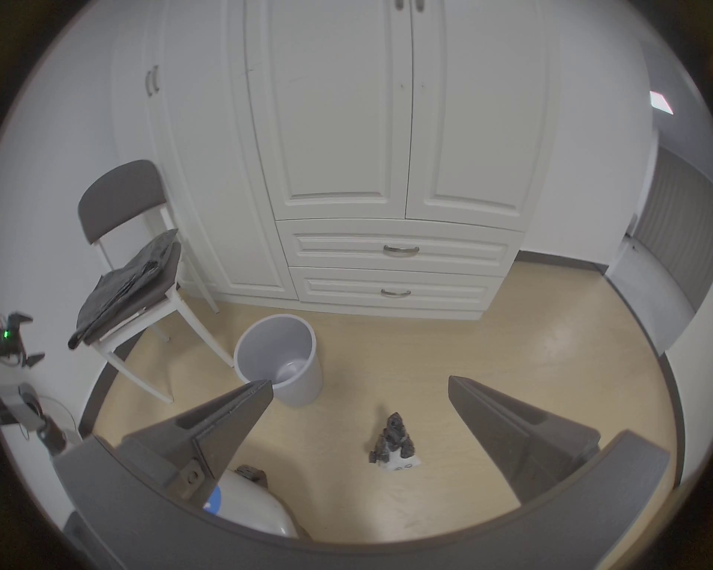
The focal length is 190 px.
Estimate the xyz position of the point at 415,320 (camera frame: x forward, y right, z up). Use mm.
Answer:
(802, 258, -151)

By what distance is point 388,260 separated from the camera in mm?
616

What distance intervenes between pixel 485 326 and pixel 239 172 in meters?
1.102

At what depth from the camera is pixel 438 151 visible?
1.257 feet

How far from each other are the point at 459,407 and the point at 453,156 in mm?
519

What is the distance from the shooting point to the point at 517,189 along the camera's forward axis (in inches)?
15.55

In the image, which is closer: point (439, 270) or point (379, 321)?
point (439, 270)

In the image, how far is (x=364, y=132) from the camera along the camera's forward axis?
37.9 cm

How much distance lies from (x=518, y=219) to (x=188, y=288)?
5.065 feet

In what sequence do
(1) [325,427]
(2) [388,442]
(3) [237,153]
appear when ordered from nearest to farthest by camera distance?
(2) [388,442], (3) [237,153], (1) [325,427]

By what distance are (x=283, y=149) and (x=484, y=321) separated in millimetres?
999

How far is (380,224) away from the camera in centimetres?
53.8

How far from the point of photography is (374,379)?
2.039 ft

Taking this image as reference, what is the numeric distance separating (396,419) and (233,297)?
2.981 feet

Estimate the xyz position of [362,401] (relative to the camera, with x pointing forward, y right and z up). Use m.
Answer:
(0.566, 0.021, -0.378)

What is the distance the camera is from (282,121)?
0.371 meters

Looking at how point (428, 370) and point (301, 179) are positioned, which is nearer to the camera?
point (301, 179)

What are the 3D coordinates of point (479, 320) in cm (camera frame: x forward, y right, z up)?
(77.5, 56.3, -16.1)

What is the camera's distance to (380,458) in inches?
14.83

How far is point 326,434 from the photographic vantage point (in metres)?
0.488

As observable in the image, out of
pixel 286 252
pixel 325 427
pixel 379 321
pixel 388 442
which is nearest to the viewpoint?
pixel 388 442

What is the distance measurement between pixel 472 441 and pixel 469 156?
2.627 ft
